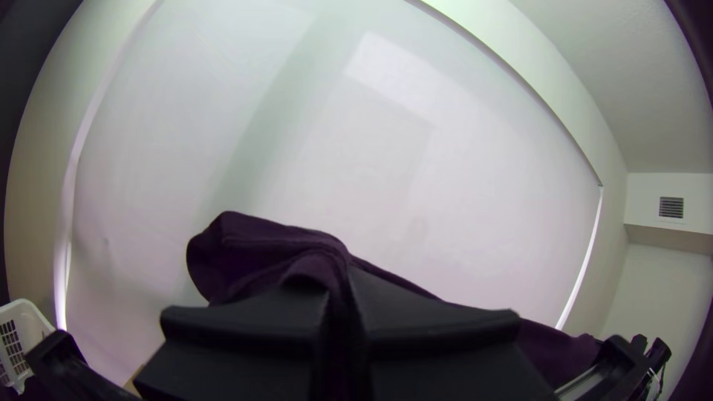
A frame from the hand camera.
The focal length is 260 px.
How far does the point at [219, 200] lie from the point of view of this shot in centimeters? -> Approximately 52.1 cm.
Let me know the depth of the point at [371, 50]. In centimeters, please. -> Approximately 56.3 cm.
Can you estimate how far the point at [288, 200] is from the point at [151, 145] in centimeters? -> Approximately 36.9 cm.
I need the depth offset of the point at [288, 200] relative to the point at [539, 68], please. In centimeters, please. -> Approximately -10.1 cm.
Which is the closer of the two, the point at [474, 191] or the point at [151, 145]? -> The point at [151, 145].
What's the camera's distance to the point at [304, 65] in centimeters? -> Approximately 53.8 cm.
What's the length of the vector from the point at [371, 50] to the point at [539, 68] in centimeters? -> Approximately 70.5 cm.
